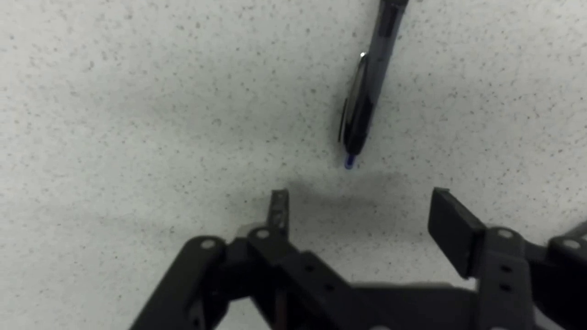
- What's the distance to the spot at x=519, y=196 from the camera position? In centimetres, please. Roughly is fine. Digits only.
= 19
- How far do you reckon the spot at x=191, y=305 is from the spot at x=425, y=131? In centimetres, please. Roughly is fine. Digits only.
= 14
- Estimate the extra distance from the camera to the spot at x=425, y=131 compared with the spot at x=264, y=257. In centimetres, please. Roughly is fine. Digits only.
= 7
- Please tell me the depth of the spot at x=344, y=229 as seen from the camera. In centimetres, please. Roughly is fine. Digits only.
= 21
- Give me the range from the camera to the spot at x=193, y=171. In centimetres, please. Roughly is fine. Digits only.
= 19
